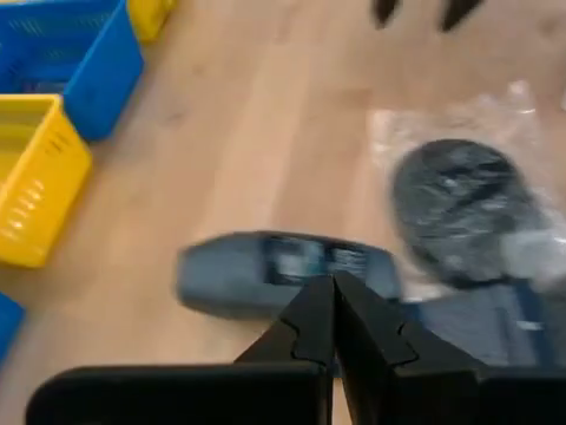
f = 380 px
From the camera, how far is the point at 241,240 in m? Just the number.

0.187

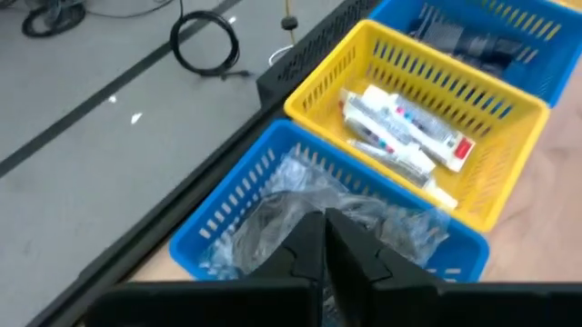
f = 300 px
From the camera, how far is the point at 26,255 in m? Just the number.

1.163

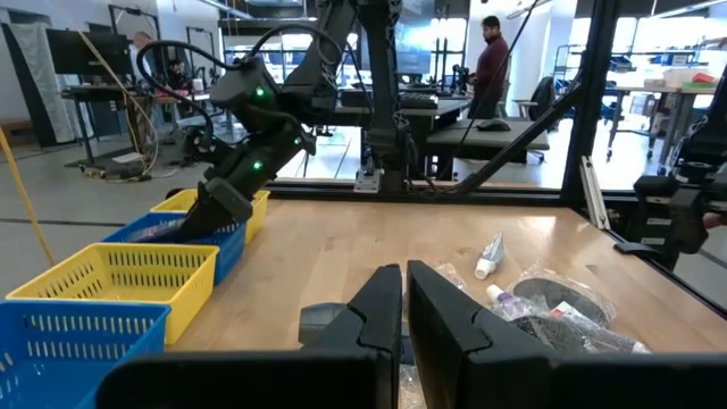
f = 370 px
From the camera, how far is the point at 88,38 in m? Just the number.

3.248

